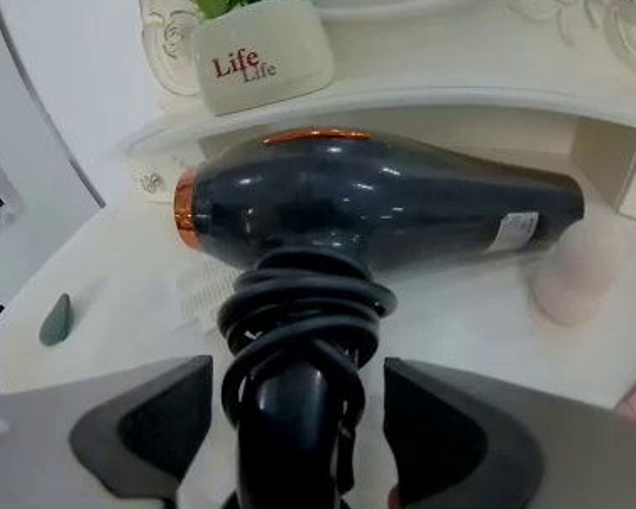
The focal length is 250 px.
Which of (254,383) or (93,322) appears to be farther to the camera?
(93,322)

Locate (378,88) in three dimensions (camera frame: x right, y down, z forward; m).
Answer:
(0.045, -0.118, 0.160)

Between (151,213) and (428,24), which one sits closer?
(428,24)

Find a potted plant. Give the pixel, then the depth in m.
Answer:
[257,54], 0.159 m

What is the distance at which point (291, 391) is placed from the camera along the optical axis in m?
0.09

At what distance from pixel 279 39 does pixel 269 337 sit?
204mm

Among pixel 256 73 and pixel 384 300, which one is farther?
pixel 256 73

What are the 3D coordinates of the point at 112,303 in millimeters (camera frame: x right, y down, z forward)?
(-181, 47, 185)

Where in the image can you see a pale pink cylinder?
[575,274]

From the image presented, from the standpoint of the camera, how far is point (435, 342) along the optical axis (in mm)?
122

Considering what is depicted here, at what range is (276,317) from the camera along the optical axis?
9.9 centimetres

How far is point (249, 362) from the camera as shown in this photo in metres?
0.10

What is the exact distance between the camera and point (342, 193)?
0.346ft

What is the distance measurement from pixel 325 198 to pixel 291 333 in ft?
0.18

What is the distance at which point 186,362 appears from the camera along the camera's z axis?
0.303ft

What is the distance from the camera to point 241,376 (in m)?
0.10

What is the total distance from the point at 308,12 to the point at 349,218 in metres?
0.19

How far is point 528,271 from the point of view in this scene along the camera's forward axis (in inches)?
5.21

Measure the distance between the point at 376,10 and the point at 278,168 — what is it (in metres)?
0.20
